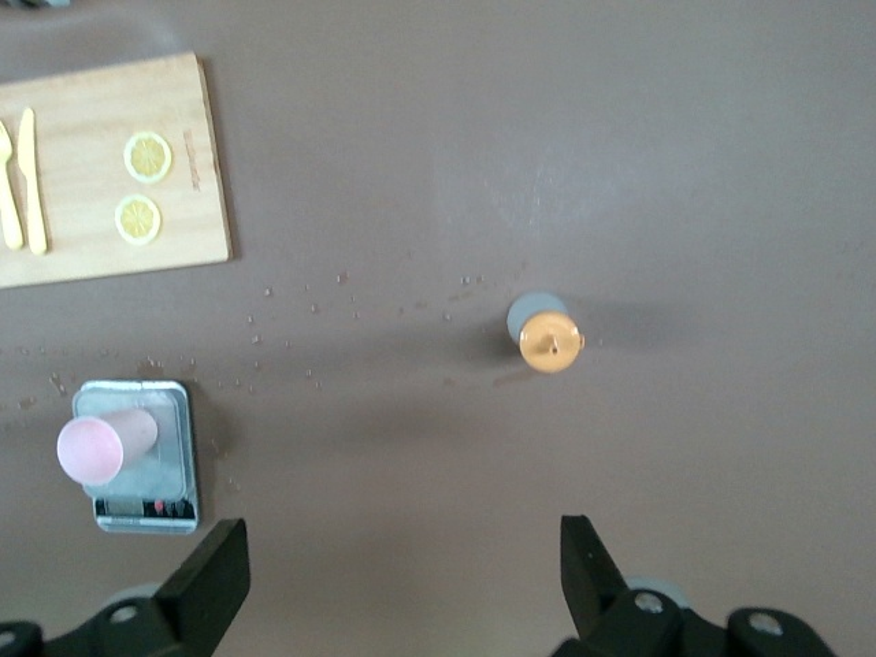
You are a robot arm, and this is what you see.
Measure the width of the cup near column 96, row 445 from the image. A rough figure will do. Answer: 68 mm
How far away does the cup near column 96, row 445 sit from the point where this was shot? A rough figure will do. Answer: 572 mm
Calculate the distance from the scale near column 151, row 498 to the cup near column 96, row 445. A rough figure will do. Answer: 140 mm
